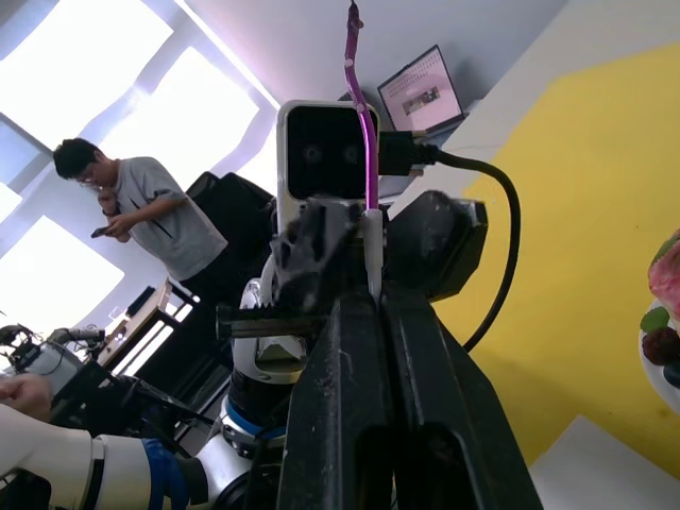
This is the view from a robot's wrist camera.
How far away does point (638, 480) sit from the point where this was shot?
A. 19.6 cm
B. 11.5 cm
A. 19.6 cm
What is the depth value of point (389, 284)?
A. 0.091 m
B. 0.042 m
A. 0.091 m
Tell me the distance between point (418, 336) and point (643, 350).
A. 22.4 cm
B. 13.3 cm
A. 22.4 cm
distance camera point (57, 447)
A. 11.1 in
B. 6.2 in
A. 11.1 in
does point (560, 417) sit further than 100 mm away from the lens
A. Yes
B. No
A. Yes
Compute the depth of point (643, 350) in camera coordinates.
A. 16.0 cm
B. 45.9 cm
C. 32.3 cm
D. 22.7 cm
D. 22.7 cm
